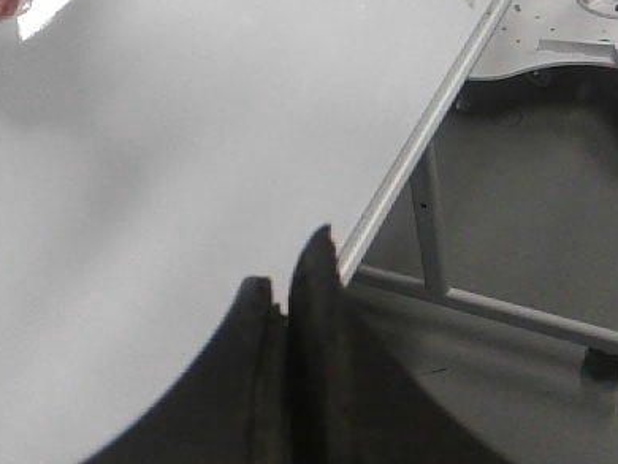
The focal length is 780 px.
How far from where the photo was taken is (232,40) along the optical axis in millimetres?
500

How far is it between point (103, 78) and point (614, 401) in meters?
1.11

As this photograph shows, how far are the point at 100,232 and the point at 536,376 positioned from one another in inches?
42.47

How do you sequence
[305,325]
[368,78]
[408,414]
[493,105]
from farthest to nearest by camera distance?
[493,105] > [368,78] > [305,325] > [408,414]

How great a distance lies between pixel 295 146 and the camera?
20.57 inches

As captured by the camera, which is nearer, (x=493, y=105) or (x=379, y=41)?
(x=379, y=41)

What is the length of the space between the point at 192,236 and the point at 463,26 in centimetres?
35.9

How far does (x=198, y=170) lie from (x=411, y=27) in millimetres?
256

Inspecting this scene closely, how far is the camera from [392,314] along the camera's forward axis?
1.49m

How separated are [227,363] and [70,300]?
1.089 ft

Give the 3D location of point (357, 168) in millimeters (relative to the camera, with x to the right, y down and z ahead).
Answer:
(35, -46, 561)

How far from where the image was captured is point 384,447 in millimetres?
77

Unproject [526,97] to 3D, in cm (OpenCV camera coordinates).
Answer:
(52.7, -32.6, 187.1)

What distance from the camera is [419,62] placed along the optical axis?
2.066 ft

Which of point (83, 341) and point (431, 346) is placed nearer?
point (83, 341)

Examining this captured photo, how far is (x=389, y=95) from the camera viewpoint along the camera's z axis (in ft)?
1.96

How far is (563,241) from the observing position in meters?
1.55

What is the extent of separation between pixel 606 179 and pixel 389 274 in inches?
21.83

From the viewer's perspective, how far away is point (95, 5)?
440 millimetres

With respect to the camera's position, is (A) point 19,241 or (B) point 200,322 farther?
(B) point 200,322

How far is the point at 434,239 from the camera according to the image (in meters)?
1.26

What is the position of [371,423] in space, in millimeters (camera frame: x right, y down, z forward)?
(6, 19, 81)

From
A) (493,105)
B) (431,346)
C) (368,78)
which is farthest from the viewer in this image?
(493,105)
